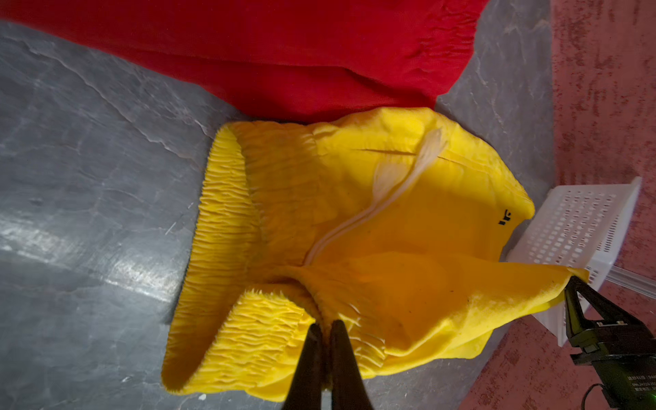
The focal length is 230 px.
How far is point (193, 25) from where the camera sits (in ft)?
0.319

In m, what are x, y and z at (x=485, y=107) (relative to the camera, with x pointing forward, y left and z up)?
(0.285, -0.199, 0.111)

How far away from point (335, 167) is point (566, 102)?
1.591 feet

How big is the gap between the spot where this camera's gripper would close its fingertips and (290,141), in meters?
0.099

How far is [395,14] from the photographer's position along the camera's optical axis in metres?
0.127

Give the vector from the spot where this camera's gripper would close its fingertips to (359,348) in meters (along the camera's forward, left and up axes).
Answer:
(0.008, -0.016, -0.009)

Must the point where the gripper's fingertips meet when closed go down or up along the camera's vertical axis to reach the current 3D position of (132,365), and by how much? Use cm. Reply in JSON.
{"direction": "down", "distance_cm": 5.4}

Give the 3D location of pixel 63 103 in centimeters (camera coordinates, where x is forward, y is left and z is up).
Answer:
(10.8, 12.3, 4.4)

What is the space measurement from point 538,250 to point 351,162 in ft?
1.668

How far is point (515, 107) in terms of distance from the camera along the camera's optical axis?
12.73 inches

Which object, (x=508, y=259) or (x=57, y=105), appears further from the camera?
(x=508, y=259)

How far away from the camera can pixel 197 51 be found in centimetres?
10.5

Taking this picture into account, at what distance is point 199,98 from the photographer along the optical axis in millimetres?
134

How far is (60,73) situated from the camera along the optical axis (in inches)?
4.14

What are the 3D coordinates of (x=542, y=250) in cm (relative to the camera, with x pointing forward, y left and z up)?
(45.5, -42.9, -8.7)

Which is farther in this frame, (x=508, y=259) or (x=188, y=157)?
(x=508, y=259)

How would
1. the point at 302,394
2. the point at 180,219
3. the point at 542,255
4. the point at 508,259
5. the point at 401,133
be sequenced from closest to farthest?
the point at 302,394 → the point at 180,219 → the point at 401,133 → the point at 542,255 → the point at 508,259

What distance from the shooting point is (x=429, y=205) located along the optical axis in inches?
10.23

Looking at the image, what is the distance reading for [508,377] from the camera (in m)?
0.667

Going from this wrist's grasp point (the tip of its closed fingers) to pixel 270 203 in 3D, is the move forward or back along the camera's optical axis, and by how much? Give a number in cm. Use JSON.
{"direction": "forward", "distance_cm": 4.2}

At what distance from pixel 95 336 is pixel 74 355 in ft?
0.048

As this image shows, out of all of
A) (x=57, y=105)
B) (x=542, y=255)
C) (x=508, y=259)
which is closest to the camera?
(x=57, y=105)

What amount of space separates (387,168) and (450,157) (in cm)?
10.9

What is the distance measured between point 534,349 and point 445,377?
0.368 m

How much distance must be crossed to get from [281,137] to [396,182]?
0.391 ft

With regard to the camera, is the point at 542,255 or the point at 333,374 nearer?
the point at 333,374

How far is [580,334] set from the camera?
29.5 cm
